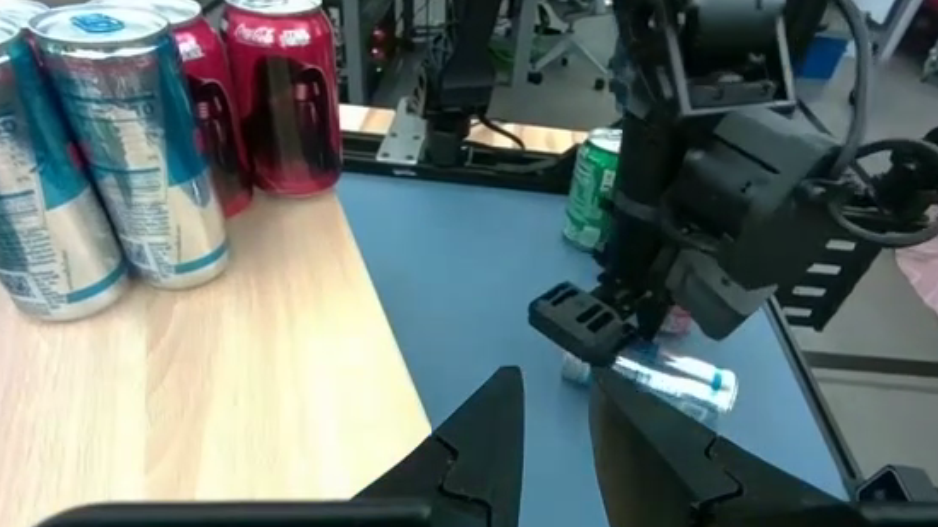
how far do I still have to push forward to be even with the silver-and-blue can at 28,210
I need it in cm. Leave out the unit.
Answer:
13.5
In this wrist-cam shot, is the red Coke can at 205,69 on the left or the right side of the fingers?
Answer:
left
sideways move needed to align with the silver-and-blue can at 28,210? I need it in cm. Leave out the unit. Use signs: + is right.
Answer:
-21.5
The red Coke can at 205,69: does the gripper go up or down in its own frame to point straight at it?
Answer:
up
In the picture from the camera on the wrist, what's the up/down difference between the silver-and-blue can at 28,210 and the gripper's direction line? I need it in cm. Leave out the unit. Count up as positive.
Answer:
1.0
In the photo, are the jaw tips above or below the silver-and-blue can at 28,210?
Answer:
below
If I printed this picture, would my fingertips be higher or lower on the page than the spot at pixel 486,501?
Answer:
higher
